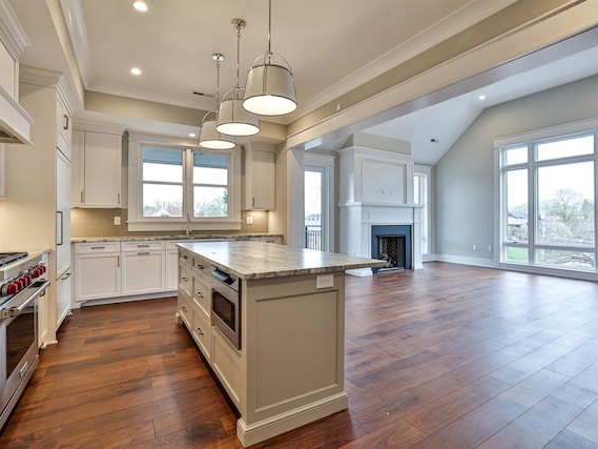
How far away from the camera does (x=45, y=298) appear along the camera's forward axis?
3.13 m

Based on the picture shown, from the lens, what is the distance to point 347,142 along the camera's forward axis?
7117 millimetres

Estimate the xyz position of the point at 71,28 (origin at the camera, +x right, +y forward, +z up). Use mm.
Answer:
(-1930, 2907, 1667)

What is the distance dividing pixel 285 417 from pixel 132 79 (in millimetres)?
4273

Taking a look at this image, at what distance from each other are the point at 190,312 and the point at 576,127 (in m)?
7.55

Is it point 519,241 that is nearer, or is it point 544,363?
point 544,363

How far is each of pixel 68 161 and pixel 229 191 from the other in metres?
2.45

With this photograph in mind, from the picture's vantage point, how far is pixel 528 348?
114 inches

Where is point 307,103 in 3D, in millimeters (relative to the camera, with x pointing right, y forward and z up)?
(133, 4944, 1808)

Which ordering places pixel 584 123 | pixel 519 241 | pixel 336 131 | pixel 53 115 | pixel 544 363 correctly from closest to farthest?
pixel 544 363, pixel 53 115, pixel 336 131, pixel 584 123, pixel 519 241

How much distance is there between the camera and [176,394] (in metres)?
2.26

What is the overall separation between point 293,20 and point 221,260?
2.28 m

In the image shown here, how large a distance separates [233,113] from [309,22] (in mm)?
1163

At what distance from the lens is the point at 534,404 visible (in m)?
2.04

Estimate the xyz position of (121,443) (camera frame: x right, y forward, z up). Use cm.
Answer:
(-93, 177, -114)

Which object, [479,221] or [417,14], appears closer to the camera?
[417,14]

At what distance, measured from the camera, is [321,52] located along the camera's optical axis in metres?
3.55

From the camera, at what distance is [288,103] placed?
249cm

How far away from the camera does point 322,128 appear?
4.63m

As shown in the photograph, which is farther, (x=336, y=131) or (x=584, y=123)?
(x=584, y=123)

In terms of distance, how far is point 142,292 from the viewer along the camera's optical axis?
4.77m

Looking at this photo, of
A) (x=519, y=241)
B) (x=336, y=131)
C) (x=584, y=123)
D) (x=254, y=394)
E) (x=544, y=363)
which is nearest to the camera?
(x=254, y=394)

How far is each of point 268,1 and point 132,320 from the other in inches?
141
